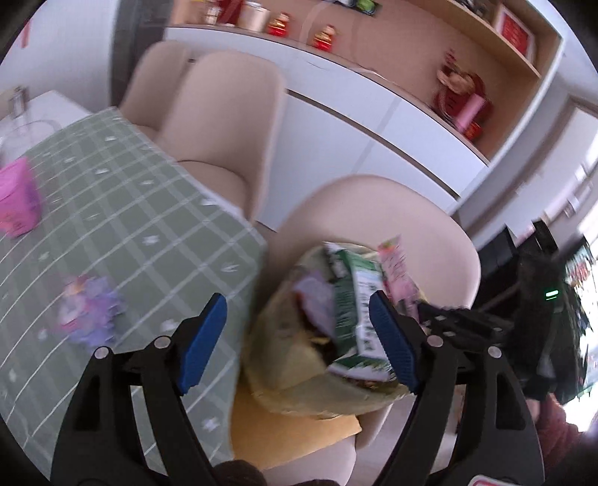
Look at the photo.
### Find the depth of the spot at (464, 250). Measure in cm. No need to be exact.
30 centimeters

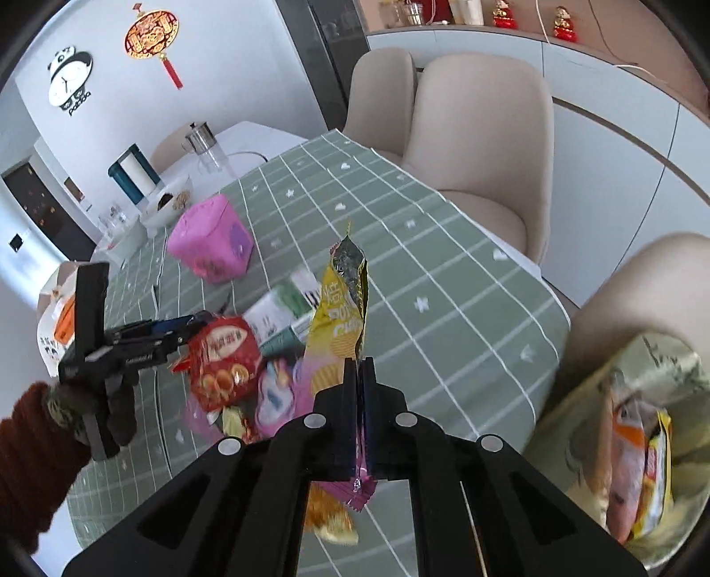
### Find the depth of the spot at (560, 203). Measure in cm. No need to be exact.
69 centimeters

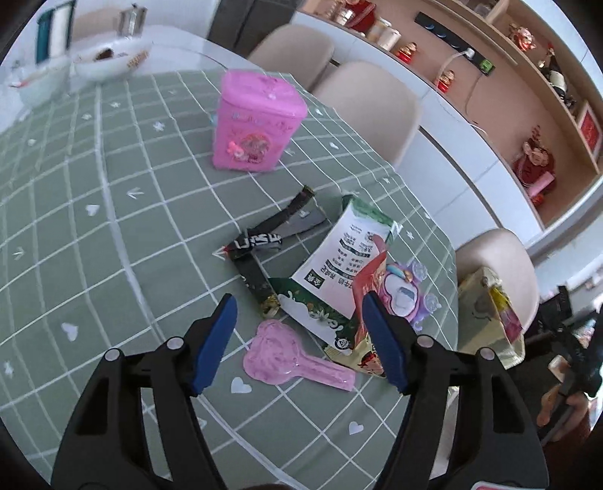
### Find the depth of the spot at (228, 92). Measure in cm. No need to be exact.
16 centimeters

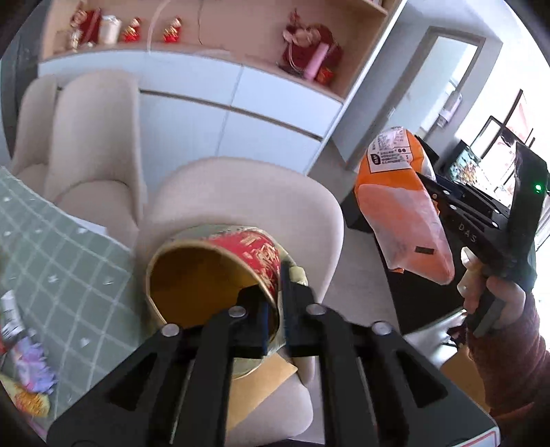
### Find the depth of the spot at (290, 85). Measure in cm. No need to be exact.
68 centimeters

